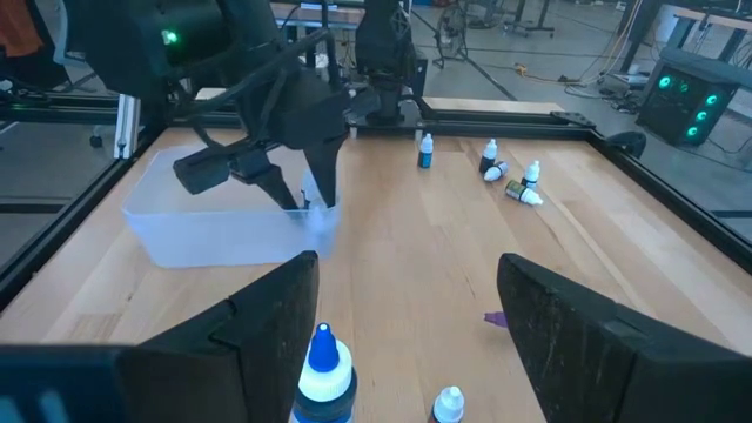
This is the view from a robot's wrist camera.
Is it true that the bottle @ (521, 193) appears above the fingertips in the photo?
yes
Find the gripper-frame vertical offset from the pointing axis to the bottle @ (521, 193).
down: 9.6 cm
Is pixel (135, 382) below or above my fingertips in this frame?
below
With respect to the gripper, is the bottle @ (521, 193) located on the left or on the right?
right
